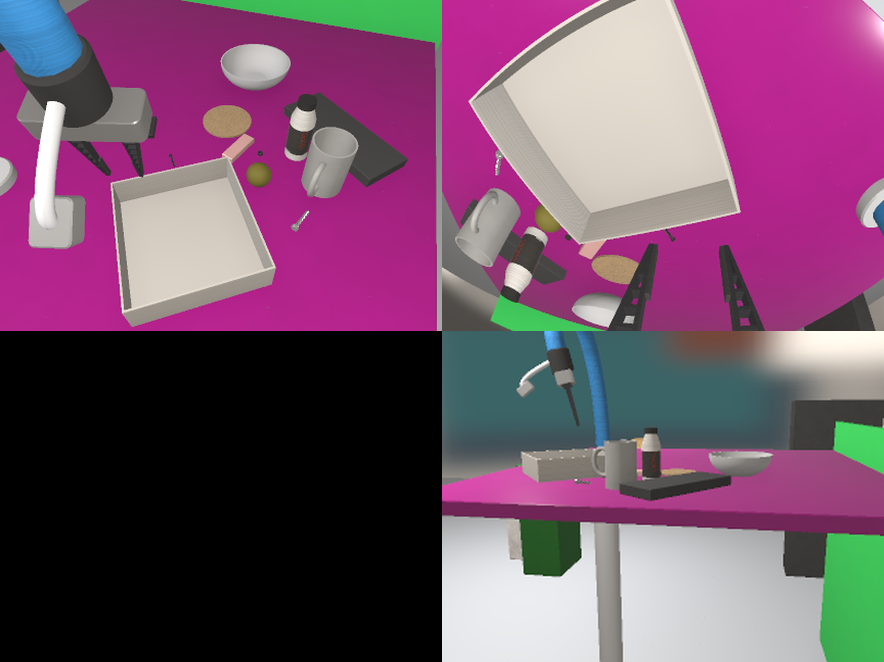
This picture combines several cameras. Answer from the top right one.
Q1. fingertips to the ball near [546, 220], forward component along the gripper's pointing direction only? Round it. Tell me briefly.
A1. Something like 10 centimeters.

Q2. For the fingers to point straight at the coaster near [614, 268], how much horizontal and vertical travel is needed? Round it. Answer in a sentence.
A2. You'd go 13 centimeters to the left and 21 centimeters down.

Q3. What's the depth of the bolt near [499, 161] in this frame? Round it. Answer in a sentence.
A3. I'd say 24 centimeters.

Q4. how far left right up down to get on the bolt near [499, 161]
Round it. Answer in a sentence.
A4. 24 centimeters to the left and 2 centimeters up should do it.

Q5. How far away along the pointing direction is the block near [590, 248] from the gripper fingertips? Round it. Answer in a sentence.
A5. The block near [590, 248] is 14 centimeters ahead.

